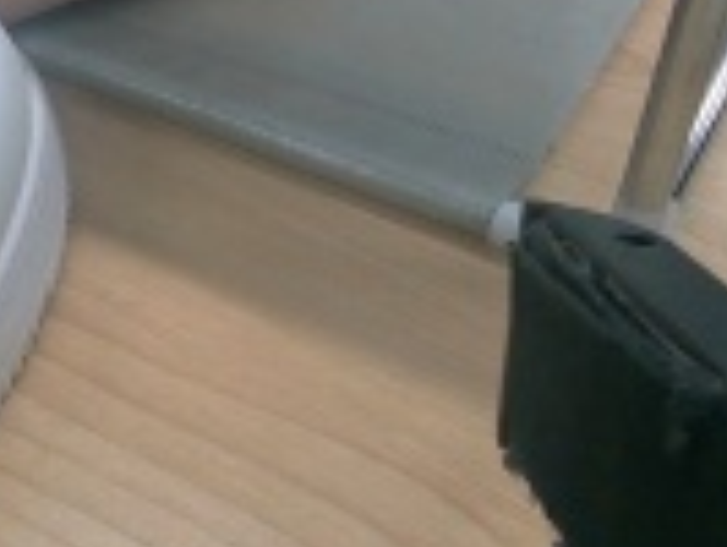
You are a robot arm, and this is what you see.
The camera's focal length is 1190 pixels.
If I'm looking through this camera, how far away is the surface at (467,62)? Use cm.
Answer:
33.0 centimeters
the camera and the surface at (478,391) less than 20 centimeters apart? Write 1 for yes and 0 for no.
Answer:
0
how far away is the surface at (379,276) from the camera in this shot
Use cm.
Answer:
28.1 centimeters
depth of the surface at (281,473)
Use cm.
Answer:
24.4 centimeters
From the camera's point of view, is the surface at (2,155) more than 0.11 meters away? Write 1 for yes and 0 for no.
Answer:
1
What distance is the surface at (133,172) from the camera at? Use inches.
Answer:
11.8 inches
